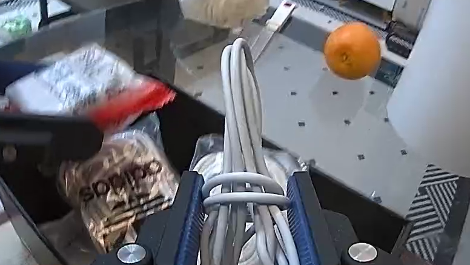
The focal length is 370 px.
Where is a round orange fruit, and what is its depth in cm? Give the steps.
Location: (353, 51)
Edge pixels: (326, 61), (379, 40)
Size in the image = sqrt((379 - 326)^2 + (61 - 40)^2) = 57 px
Real size: about 6.4 cm
Depth = focal length * real size / size in the image = 370 * 6.4 / 57 = 41.5 cm
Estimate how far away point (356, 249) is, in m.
0.079
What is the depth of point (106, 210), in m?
0.165
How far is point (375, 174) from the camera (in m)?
0.299
